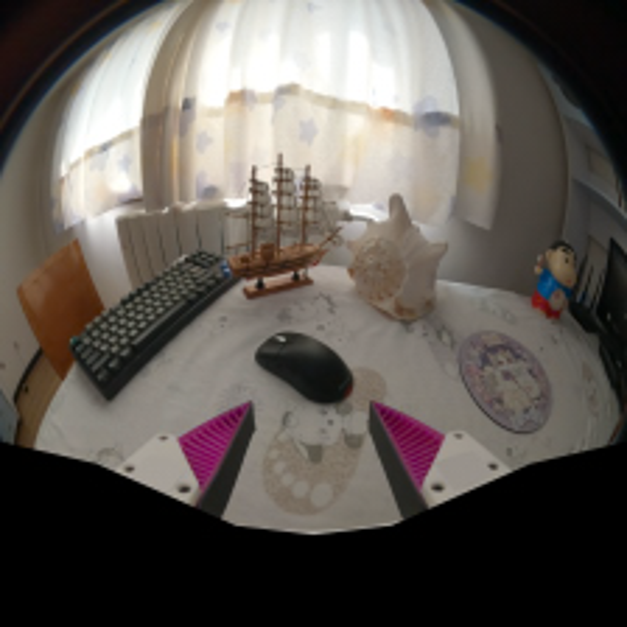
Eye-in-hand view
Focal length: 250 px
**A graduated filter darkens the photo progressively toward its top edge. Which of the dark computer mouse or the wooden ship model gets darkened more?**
the wooden ship model

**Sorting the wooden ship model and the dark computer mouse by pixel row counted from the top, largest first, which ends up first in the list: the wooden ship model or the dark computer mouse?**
the dark computer mouse

